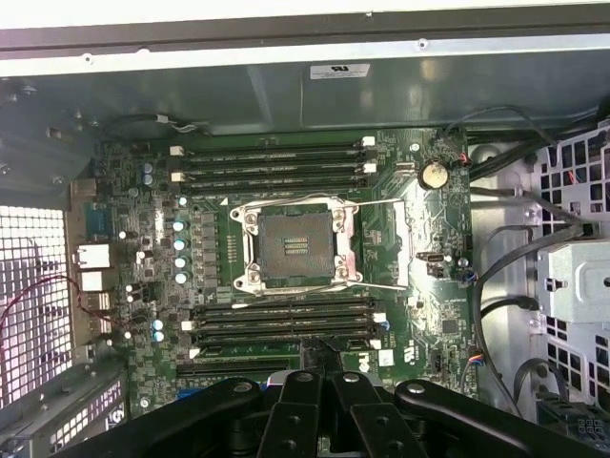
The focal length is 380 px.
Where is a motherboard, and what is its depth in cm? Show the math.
Position in the image: (257, 245)
Endpoints: (97, 281), (471, 249)
Span in the image = √((471 - 97)² + (281 - 249)²) = 375 px
Actual span ≈ 28.9 cm
Distance from the camera = focal length · actual span / span in the image = 380 · 28.9 / 375 = 29.3 cm
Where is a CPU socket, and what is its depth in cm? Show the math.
Position in the image: (297, 253)
Endpoints: (243, 248), (349, 242)
Span in the image = √((349 - 243)² + (248 - 242)²) = 106 px
Actual span ≈ 8.4 cm
Distance from the camera = focal length · actual span / span in the image = 380 · 8.4 / 106 = 30.1 cm
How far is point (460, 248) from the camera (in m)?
0.303
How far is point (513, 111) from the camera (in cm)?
27.3
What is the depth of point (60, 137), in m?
0.220
